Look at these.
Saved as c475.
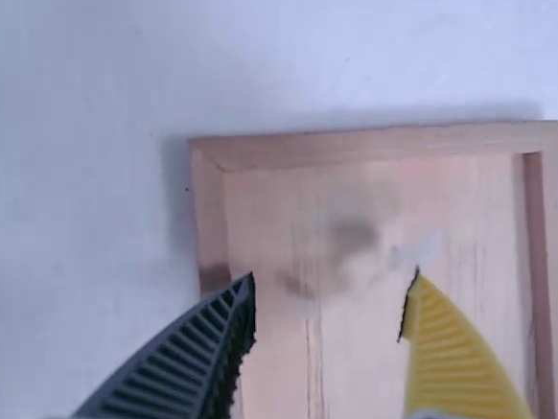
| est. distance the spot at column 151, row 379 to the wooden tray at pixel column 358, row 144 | 8.7 cm |
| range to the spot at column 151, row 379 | 8.7 cm |
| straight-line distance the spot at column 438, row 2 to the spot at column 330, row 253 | 8.9 cm |
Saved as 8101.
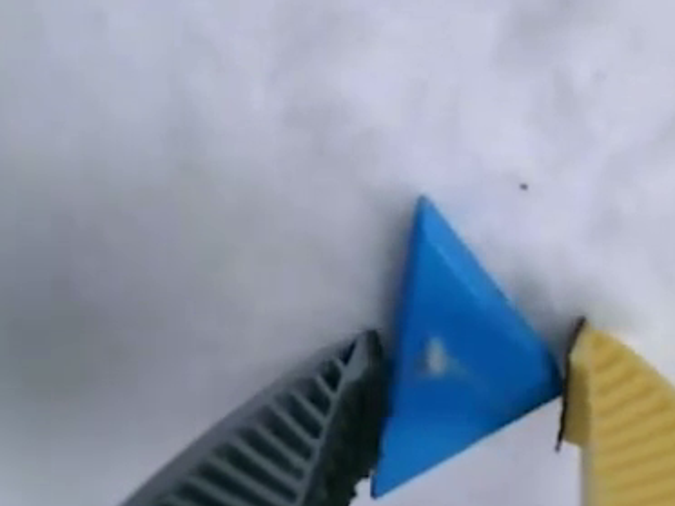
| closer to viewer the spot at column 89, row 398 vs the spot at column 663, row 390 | The spot at column 663, row 390 |
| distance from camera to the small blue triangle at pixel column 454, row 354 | 11.2 cm |
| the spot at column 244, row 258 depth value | 11.7 cm |
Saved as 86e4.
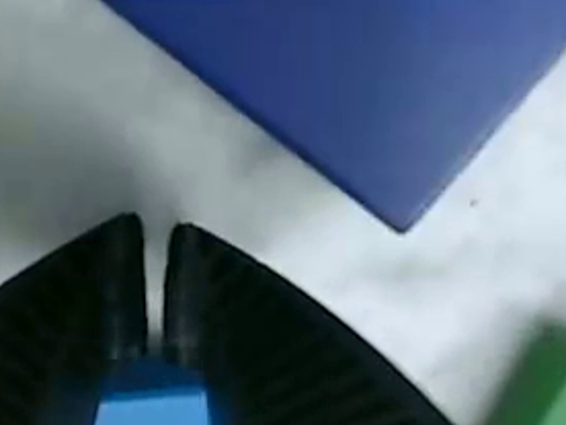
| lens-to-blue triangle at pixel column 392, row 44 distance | 11.4 cm |
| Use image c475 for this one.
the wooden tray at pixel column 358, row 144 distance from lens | 13.3 cm |
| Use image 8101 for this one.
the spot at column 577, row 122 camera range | 10.4 cm |
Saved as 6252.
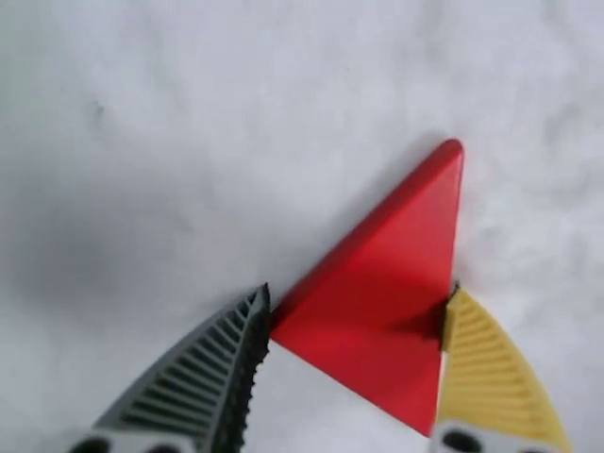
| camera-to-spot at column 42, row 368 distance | 13.0 cm |
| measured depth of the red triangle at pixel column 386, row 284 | 11.0 cm |
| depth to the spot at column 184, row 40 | 9.0 cm |
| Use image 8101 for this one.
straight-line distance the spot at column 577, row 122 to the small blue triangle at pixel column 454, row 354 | 3.6 cm |
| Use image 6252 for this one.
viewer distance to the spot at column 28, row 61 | 9.2 cm |
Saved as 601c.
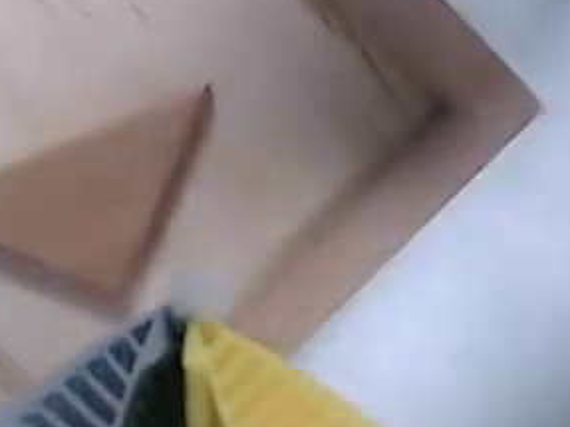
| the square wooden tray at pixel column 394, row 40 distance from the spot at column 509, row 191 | 3.2 cm |
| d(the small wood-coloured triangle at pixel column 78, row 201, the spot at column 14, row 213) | 1.0 cm |
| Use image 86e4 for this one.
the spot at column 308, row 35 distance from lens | 11.2 cm |
